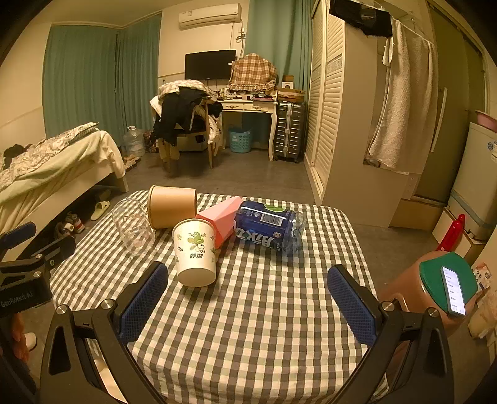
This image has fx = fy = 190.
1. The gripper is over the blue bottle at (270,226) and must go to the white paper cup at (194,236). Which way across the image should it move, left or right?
Left
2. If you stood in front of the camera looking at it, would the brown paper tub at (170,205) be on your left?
No
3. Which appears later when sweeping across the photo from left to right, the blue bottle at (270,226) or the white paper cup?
The blue bottle
